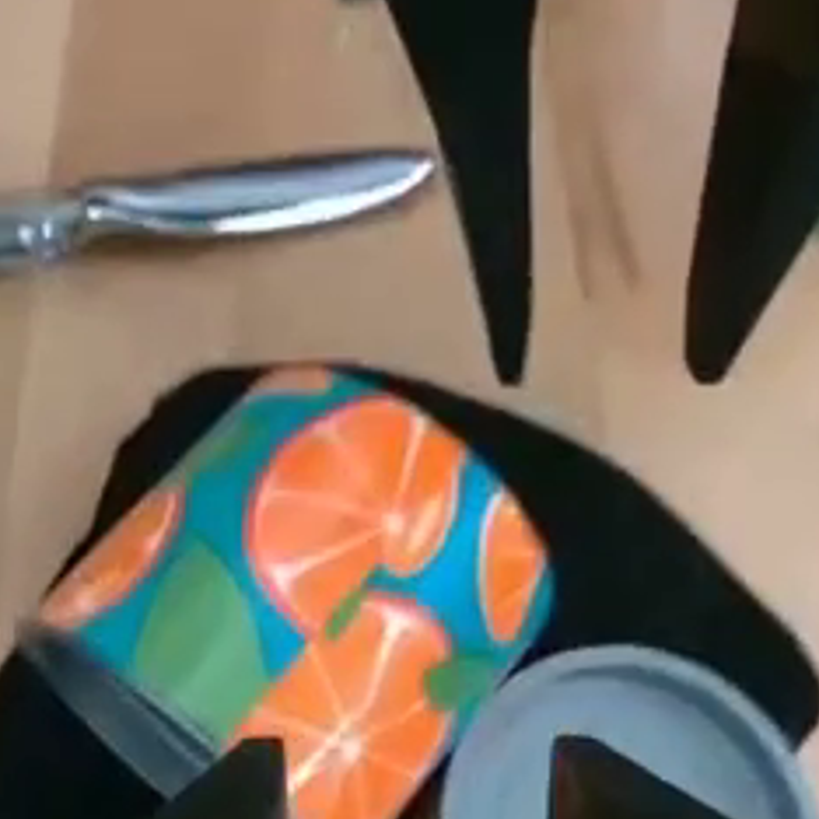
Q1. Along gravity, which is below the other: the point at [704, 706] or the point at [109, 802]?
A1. It's the point at [109, 802].

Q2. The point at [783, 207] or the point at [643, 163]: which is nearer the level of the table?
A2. The point at [643, 163] is lower.

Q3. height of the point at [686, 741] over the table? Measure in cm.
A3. Its height is 4.9 cm.

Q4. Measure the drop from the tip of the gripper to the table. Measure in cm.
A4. I'd estimate 11.2 cm.

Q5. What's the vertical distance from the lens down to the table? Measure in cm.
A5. It's 21.2 cm up.

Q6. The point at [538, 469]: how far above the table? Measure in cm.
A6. It's 3.1 cm up.

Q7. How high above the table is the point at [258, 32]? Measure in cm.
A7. Its height is 0.0 cm.

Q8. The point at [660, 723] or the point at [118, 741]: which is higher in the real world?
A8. The point at [660, 723] is higher.

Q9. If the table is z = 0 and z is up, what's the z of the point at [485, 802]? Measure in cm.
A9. It's 4.8 cm up.

